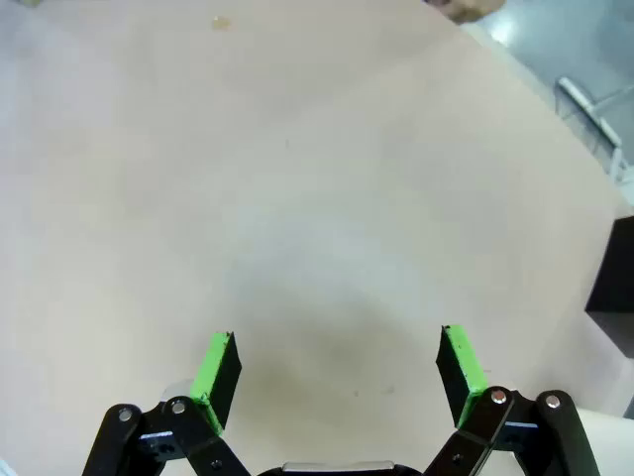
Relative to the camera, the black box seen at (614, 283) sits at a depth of 257 mm.
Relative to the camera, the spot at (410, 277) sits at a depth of 259 mm.
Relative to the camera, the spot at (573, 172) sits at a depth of 289 mm.
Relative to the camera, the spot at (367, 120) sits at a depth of 267 mm.
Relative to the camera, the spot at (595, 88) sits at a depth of 1400 mm.
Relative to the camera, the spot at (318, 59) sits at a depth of 268 mm.
